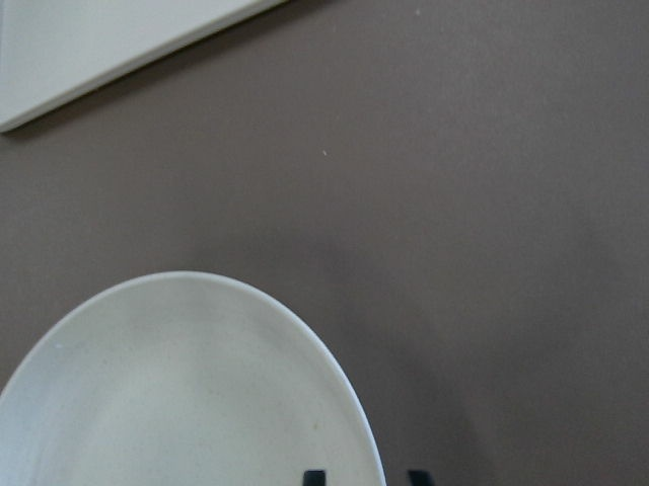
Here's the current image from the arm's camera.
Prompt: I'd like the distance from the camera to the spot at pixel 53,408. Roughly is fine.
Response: About 22 cm

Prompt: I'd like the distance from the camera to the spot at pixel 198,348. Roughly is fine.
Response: About 21 cm

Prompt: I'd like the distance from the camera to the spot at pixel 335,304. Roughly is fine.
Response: About 21 cm

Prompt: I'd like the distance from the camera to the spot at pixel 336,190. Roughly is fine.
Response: About 23 cm

